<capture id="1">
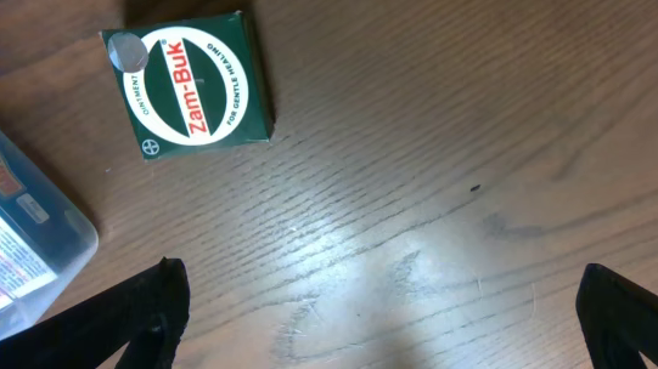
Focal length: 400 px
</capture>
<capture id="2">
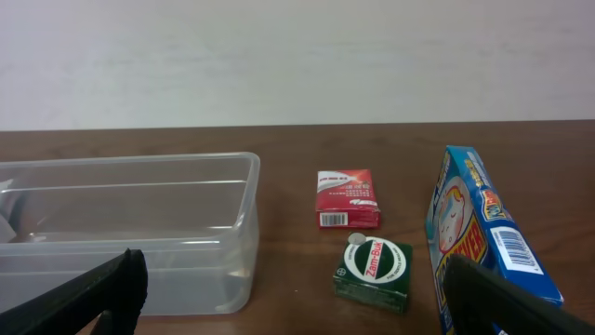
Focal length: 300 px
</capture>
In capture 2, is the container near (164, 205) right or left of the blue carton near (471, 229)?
Left.

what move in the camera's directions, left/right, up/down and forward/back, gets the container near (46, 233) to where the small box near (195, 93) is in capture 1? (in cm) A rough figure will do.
9cm to the right, 7cm up and 2cm back.

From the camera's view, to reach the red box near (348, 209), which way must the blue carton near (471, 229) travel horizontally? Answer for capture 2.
Left.

